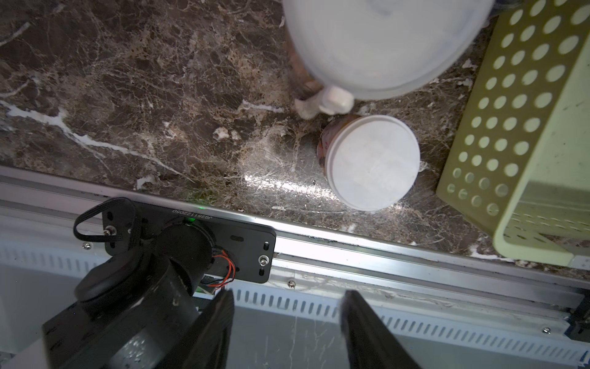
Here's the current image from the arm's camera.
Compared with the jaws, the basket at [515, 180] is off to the right.
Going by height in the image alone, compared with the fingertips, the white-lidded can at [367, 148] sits higher.
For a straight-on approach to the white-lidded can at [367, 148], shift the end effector 2 inches to the right and 2 inches up.
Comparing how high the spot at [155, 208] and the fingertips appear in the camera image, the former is higher.
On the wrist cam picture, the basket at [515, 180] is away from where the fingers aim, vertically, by 1 inch up.
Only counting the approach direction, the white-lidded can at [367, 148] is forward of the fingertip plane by 3 inches.
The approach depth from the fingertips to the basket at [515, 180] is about 3 inches.
